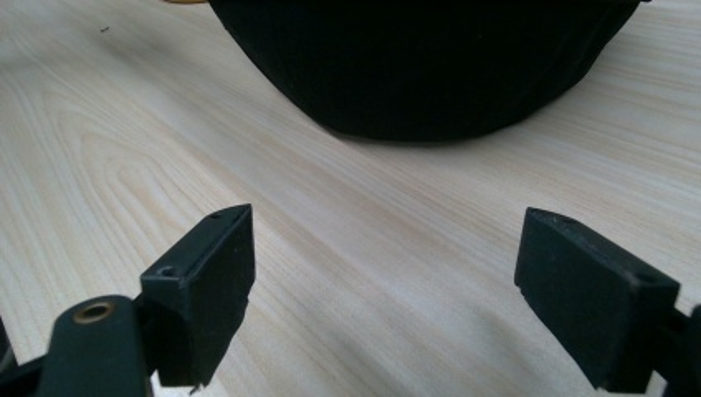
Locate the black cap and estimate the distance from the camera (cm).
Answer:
(430, 62), 12.7 cm

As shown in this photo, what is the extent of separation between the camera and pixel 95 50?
292 millimetres

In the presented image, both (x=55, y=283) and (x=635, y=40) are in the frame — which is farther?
(x=635, y=40)

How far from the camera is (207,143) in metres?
0.193

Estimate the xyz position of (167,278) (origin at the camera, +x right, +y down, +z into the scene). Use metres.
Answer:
(-0.030, 0.013, 0.059)

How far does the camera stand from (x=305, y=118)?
19.2cm

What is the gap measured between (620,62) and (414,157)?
0.121 metres

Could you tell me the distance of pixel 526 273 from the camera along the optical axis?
0.296 ft

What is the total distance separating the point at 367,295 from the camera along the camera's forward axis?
0.127 meters

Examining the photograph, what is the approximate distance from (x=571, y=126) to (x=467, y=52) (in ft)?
0.232

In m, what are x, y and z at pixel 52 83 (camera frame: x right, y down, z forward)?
(-0.223, -0.087, 0.267)

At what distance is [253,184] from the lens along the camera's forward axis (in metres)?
0.169

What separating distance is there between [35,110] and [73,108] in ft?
0.104

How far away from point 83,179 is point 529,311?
222 mm

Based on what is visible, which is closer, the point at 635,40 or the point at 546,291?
the point at 546,291

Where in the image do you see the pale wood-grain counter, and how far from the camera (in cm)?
[124, 141], 20.7 cm

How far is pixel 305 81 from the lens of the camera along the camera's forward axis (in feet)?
0.492

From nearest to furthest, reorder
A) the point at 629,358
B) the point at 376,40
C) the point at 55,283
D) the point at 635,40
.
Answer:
the point at 629,358 → the point at 376,40 → the point at 55,283 → the point at 635,40

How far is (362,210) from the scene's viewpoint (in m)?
0.149
